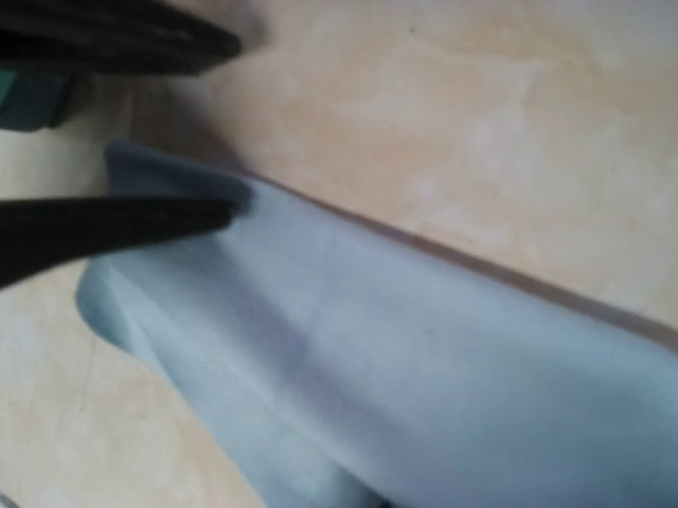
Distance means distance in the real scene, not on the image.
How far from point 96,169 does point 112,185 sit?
0.01m

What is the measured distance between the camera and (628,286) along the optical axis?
7.9 centimetres

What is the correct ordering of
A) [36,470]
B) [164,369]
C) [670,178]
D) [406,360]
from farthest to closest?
[36,470] → [164,369] → [406,360] → [670,178]

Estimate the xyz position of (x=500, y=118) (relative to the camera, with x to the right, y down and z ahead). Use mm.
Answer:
(28, -23, 87)

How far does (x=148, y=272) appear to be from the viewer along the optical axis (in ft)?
0.39

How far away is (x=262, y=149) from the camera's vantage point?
0.11 m

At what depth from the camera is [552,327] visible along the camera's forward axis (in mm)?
82

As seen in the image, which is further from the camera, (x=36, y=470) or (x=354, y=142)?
(x=36, y=470)

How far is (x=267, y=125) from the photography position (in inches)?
4.28

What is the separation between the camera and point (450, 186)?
3.62 inches

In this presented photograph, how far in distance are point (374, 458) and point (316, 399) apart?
16 millimetres

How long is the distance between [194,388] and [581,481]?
0.08m

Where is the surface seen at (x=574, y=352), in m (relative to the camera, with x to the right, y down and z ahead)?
(0.038, 0.016, 0.081)

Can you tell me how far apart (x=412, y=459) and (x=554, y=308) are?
38mm

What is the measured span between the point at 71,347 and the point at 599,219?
5.29 inches

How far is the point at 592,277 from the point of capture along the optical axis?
0.08 m

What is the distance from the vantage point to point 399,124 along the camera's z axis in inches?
3.77

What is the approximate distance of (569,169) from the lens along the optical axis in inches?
3.25

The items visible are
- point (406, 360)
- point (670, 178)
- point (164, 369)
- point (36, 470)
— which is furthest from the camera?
point (36, 470)

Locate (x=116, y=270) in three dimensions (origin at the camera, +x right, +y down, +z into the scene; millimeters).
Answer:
(-52, 4, 124)

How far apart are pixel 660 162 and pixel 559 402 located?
0.04m

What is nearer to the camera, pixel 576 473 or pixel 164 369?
pixel 576 473

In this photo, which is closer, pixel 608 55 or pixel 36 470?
pixel 608 55
